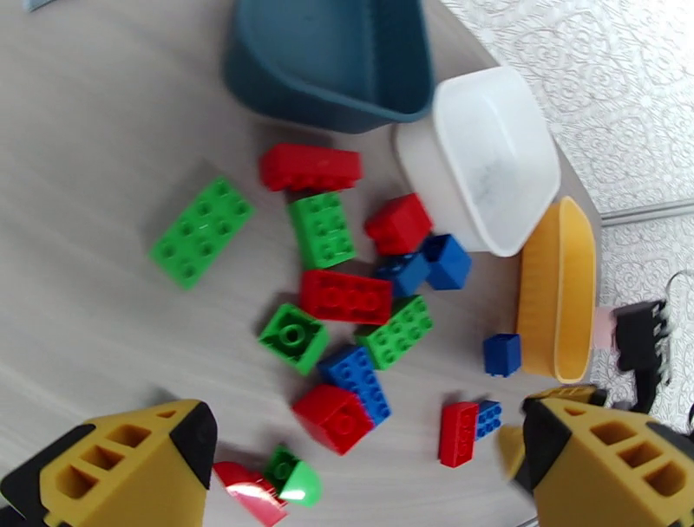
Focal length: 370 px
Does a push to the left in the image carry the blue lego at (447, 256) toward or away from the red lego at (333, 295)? toward
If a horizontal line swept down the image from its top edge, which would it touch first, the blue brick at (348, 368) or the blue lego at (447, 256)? the blue lego
